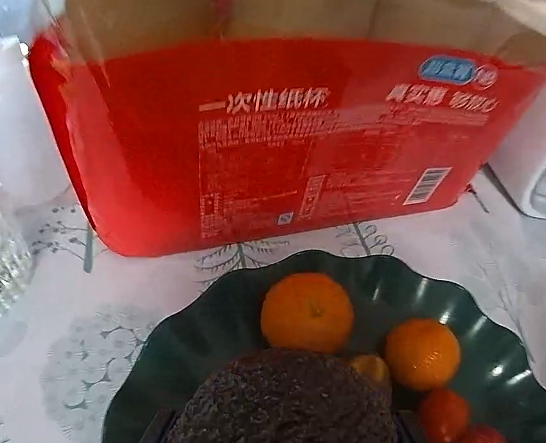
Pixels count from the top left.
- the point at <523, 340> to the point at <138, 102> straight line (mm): 267
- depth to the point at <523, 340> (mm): 224
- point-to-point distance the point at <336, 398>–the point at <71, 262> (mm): 212
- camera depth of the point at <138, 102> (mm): 143
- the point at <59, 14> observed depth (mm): 117
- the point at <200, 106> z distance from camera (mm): 154
